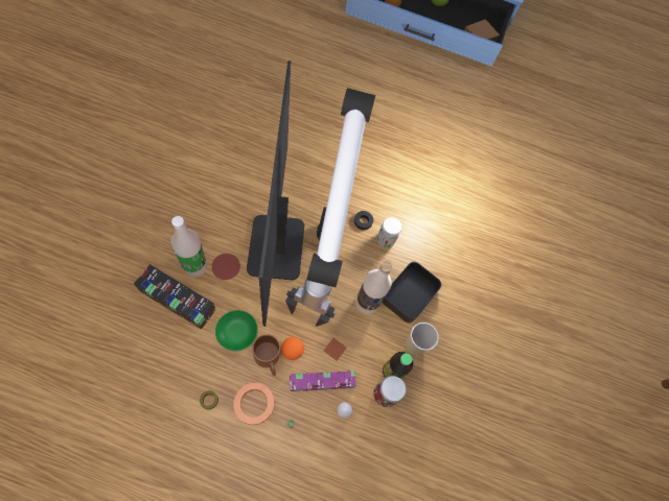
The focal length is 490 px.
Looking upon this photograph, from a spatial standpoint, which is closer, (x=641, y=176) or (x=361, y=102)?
(x=361, y=102)

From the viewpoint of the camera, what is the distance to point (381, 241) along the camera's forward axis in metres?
1.616

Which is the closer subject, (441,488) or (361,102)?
(361,102)

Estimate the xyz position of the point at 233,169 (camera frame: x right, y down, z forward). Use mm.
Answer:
(-350, -281, 1703)

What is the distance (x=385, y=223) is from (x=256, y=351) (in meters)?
0.559

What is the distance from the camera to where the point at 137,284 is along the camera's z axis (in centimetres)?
142.6

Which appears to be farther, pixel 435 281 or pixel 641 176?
pixel 641 176

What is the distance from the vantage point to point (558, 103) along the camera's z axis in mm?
2000

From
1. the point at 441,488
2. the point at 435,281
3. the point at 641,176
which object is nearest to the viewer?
the point at 441,488

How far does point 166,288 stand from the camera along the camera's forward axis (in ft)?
4.694

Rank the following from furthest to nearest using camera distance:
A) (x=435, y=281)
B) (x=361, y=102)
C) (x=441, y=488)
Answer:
(x=435, y=281)
(x=441, y=488)
(x=361, y=102)

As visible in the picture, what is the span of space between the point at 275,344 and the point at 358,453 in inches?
15.11

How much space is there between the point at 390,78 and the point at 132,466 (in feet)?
5.278

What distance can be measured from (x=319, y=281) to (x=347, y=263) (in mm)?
526

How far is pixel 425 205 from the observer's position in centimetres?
172.9

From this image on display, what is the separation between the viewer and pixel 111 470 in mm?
1284

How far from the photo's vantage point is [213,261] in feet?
5.087

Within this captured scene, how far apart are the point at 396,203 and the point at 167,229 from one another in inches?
30.50

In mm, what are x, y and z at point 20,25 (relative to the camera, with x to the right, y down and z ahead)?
(-1193, -856, 1863)

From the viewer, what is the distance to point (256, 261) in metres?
1.560

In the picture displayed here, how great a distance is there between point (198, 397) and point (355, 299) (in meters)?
0.547

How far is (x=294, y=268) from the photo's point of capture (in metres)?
1.564

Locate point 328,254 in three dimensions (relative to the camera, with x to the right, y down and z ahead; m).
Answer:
(-0.013, 0.008, 1.079)
